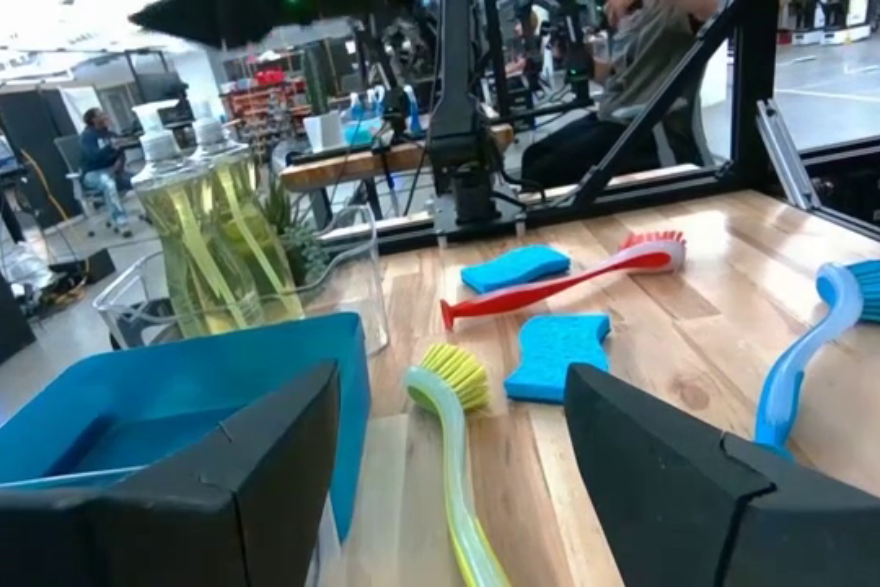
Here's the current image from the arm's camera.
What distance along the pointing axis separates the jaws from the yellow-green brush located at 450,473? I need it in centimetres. About 17.2 centimetres
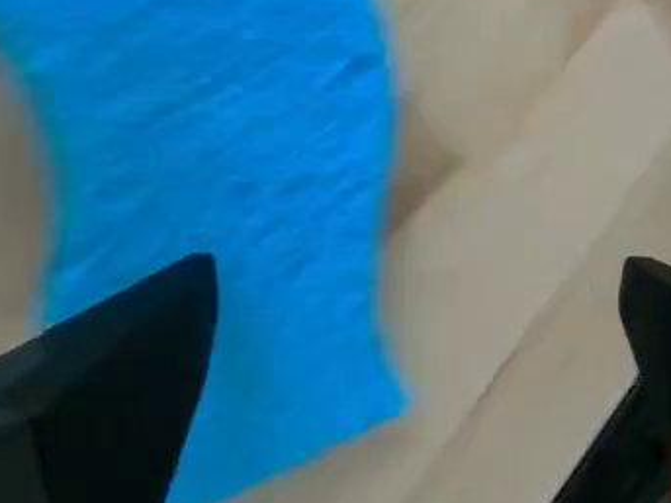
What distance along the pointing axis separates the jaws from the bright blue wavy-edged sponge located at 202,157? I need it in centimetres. About 1.3 centimetres
